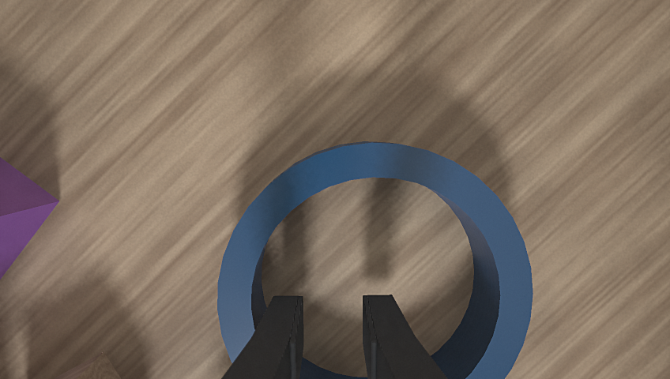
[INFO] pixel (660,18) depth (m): 0.154
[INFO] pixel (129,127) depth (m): 0.153
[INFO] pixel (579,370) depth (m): 0.168
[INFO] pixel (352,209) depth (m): 0.158
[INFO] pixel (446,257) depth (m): 0.162
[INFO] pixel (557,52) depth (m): 0.154
